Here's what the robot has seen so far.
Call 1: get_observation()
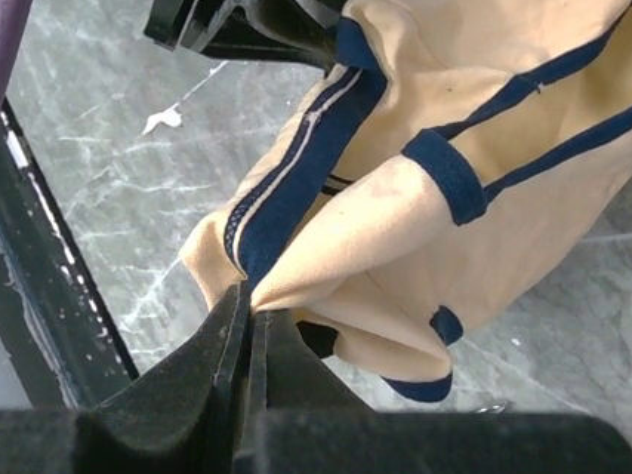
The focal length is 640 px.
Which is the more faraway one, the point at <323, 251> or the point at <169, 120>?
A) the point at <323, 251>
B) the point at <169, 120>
B
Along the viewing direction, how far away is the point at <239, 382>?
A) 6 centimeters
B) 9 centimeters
B
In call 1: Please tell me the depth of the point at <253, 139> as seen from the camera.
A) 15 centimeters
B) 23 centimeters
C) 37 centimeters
C
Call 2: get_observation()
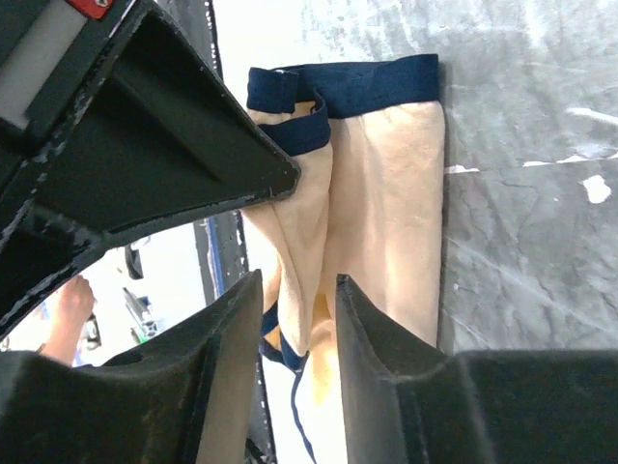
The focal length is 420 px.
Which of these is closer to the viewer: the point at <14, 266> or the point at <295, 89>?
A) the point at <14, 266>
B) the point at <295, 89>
A
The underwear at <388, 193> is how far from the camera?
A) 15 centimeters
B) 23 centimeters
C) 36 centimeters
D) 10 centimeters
A
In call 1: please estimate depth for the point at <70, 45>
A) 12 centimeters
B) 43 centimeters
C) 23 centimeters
B
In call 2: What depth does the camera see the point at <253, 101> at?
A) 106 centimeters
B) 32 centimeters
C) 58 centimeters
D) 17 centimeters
D
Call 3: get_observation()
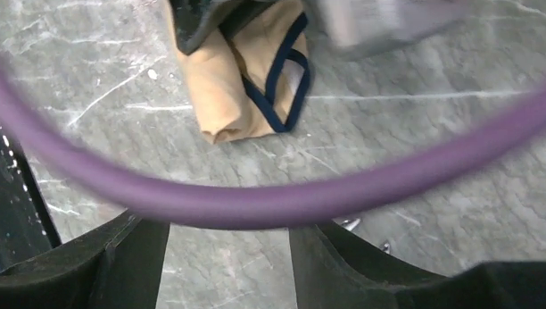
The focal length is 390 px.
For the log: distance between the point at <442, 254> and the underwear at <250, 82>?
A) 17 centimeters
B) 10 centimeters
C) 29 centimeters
A
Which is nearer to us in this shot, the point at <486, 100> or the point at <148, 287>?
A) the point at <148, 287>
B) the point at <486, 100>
A
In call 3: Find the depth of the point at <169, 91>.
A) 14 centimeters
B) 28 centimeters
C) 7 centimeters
B
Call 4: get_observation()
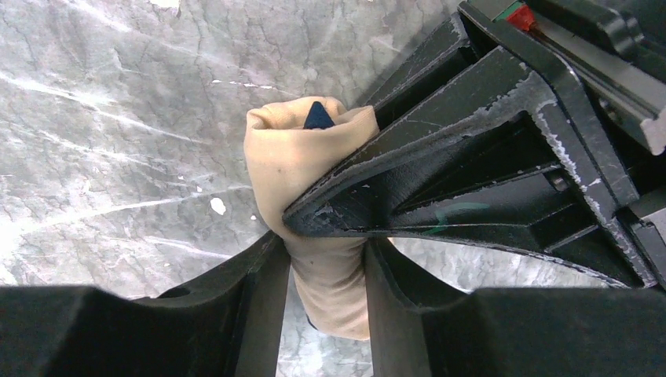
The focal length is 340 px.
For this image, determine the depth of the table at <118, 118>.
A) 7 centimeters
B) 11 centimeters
B
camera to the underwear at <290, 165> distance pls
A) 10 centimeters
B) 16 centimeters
A
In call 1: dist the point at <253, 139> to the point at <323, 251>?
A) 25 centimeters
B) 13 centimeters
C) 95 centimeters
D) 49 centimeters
A
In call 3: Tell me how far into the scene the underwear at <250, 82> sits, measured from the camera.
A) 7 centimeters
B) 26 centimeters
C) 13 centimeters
B
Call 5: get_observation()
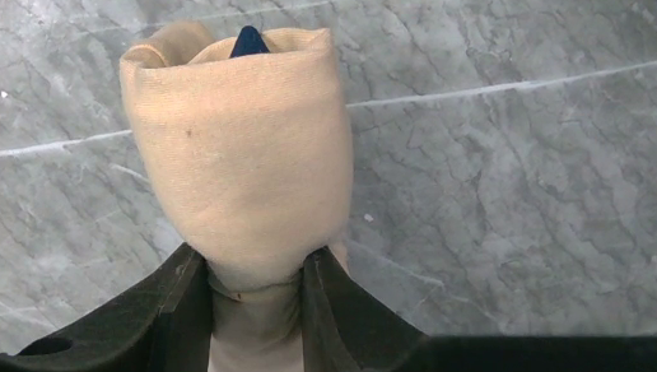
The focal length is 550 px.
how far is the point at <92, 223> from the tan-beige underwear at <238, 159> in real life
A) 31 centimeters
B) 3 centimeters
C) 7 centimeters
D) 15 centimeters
D
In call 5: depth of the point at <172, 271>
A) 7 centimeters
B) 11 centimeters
B
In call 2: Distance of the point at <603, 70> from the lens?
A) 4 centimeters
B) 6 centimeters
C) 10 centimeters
C
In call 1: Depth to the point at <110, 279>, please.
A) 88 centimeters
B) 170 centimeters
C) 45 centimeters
C
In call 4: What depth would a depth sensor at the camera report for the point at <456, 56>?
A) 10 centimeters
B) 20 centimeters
A
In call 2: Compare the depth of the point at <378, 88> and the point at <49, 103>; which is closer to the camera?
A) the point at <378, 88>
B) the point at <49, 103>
B
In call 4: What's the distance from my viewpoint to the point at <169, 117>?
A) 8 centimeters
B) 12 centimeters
B
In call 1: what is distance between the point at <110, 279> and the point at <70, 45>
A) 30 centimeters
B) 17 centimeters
B
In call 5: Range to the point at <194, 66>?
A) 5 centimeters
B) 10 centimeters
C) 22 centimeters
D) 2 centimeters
B
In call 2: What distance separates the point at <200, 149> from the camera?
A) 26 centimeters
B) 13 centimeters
B
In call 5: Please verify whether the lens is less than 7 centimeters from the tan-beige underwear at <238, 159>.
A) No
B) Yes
A
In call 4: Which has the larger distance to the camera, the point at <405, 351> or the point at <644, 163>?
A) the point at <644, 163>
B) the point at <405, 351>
A
